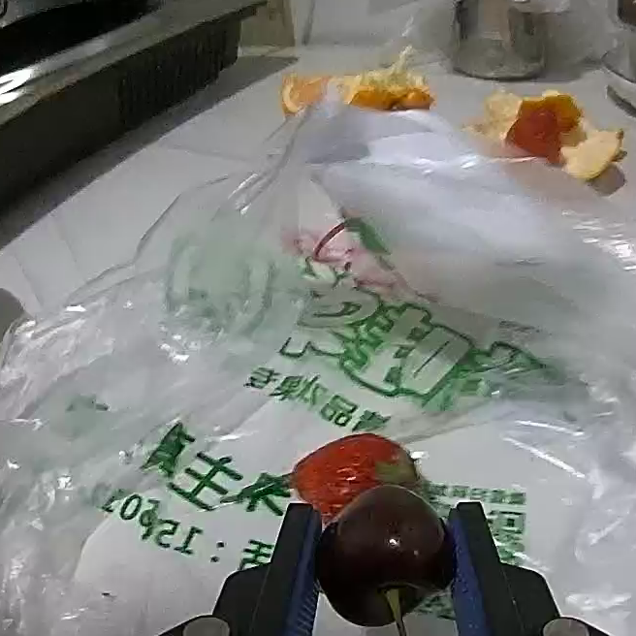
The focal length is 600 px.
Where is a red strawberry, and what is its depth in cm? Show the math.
Location: (355, 471)
Edge pixels: (297, 495), (406, 451)
Apparent span = √((406 - 297)² + (495 - 451)²) = 118 px
Actual span ≈ 3.3 cm
Distance from the camera = focal length × actual span / apparent span = 600 × 3.3 / 118 = 16.8 cm
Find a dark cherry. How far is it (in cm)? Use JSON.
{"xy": [387, 568], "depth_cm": 10.4}
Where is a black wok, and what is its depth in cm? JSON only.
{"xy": [52, 11], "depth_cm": 41.4}
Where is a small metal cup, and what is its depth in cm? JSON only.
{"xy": [498, 35], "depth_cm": 43.8}
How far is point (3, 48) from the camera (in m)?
0.397
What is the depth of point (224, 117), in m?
0.443
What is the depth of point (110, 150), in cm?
42.1
